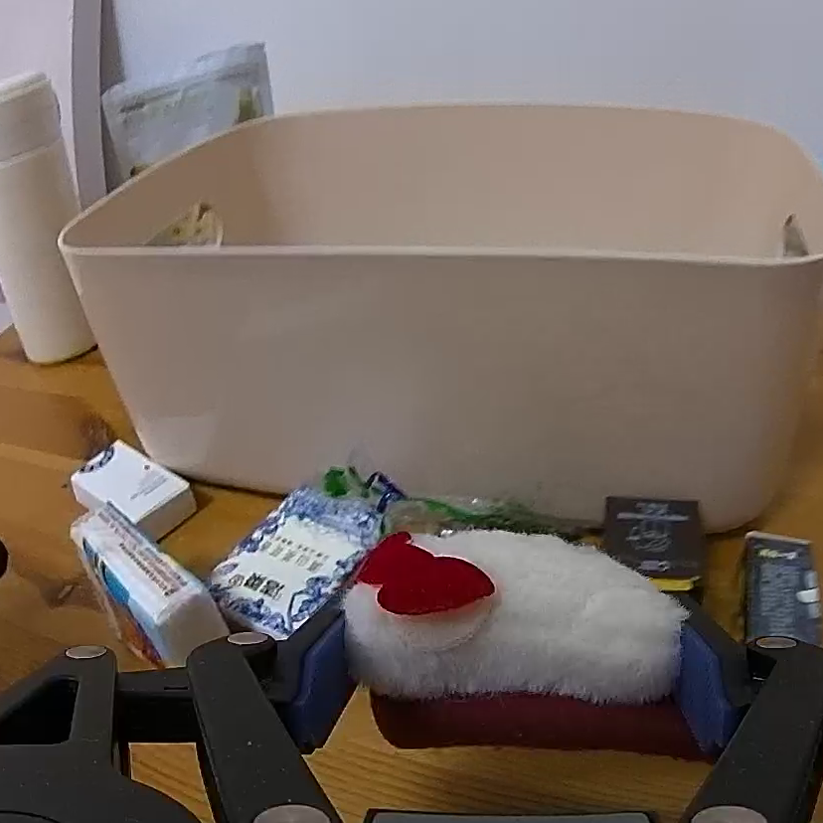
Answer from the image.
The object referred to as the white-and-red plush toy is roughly 2 inches long.
